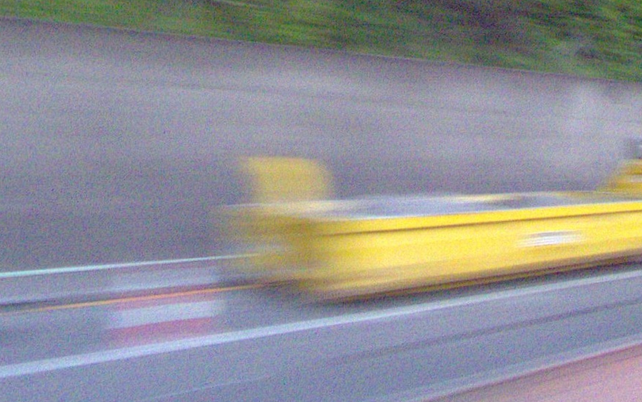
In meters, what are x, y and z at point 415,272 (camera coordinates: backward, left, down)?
(-7.35, -0.97, 0.70)

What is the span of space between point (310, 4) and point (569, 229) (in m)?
6.53

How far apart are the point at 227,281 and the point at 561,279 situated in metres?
4.10

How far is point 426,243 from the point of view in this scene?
24.3 ft

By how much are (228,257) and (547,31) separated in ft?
33.8

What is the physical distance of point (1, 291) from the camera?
821 centimetres

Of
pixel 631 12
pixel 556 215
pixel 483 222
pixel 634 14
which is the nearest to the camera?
pixel 483 222

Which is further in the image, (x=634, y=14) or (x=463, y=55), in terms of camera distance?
(x=634, y=14)

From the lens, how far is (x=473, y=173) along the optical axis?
42.5 feet

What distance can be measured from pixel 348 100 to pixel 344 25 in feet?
7.02

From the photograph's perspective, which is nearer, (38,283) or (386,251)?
(386,251)

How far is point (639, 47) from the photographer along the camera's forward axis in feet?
63.2

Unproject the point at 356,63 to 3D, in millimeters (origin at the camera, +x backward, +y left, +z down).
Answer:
(-11461, -588, -2101)

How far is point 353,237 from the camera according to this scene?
697 cm

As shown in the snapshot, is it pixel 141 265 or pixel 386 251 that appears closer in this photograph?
pixel 386 251

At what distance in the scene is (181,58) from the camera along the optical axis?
1010 cm

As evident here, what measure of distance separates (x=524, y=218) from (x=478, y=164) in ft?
16.3

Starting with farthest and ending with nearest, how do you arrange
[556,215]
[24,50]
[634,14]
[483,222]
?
[634,14], [24,50], [556,215], [483,222]

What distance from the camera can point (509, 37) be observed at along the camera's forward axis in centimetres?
1521

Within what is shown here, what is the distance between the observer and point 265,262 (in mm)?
8494

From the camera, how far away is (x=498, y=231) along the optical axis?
7935 mm

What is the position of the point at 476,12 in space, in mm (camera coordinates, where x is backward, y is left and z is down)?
(-14913, -3288, -3845)

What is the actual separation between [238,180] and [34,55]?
2.96 m
